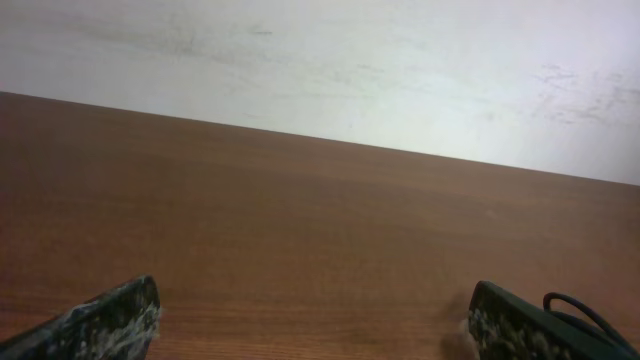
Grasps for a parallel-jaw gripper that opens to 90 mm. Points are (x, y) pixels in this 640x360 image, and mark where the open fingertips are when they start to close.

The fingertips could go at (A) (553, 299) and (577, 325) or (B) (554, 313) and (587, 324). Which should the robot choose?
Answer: B

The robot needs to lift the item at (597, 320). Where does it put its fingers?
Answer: [[552, 309], [586, 321]]

